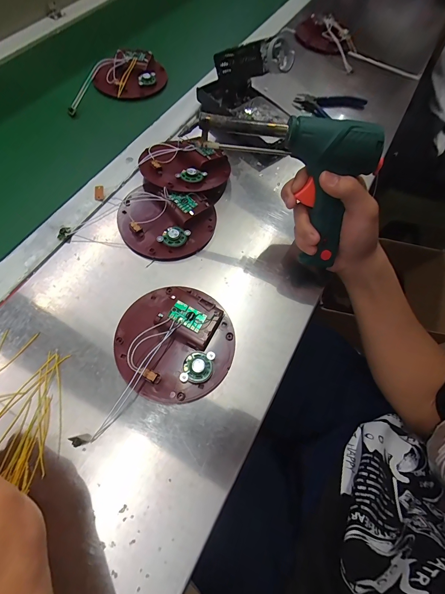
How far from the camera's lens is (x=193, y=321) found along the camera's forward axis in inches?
11.71

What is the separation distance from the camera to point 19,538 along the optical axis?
181 millimetres

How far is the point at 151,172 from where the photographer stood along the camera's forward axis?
0.374m

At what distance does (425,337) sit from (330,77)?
22.87 inches

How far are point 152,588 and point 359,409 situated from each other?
1.216ft

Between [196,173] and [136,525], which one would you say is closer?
[136,525]

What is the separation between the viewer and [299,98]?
52.3 cm

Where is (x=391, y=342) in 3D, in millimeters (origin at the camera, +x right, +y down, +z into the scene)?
(229, 62, 396)

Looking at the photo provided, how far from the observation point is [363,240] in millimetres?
303

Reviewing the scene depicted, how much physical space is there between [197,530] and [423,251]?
0.959 metres

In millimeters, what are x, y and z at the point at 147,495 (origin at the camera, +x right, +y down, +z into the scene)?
(-65, 170, 250)

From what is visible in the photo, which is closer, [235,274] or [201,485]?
[201,485]

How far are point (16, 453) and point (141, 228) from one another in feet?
0.830

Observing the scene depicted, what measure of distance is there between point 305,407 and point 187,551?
30.2cm

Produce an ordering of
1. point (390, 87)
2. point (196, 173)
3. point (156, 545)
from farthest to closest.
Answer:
point (390, 87), point (196, 173), point (156, 545)

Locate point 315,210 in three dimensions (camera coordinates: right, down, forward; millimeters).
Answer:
(99, -92, 310)

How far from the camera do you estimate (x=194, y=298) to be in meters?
0.312

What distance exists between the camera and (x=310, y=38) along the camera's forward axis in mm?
615

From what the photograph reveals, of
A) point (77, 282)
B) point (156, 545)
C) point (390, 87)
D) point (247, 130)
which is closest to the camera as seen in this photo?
point (156, 545)

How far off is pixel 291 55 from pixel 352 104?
204 millimetres

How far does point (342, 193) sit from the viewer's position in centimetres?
27.8

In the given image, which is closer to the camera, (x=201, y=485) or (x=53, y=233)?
(x=201, y=485)

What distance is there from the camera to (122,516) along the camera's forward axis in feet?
0.803
